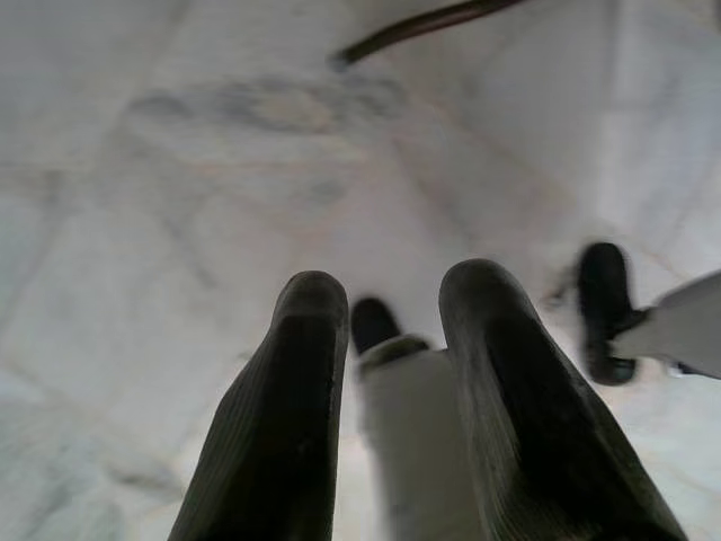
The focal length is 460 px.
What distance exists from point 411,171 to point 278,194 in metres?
0.186

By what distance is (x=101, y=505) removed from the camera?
65.6 cm

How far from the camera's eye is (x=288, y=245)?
0.632 meters

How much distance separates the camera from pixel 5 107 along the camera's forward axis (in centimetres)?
80.0

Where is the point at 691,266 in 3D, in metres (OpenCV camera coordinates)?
(0.453, -0.006, 0.625)

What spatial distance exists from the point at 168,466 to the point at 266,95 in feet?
1.791

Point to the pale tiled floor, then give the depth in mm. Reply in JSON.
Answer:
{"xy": [170, 203], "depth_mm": 642}

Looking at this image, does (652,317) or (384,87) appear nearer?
(652,317)

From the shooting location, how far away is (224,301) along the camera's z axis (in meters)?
0.638

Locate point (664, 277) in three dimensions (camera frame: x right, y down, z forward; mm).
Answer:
(415, 9, 626)

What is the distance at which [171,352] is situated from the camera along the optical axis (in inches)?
25.34

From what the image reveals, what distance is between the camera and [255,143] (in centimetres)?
63.2

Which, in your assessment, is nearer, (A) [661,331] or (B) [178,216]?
(A) [661,331]

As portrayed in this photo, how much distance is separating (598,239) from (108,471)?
30.29 inches

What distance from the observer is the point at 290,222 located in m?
0.631

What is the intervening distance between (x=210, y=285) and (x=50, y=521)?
0.421 metres

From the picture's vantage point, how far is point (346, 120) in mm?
629
